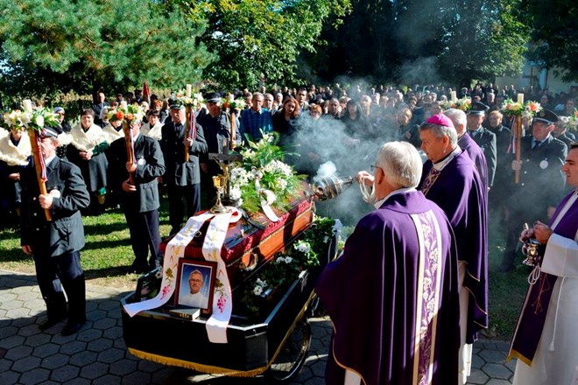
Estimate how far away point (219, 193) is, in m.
4.031
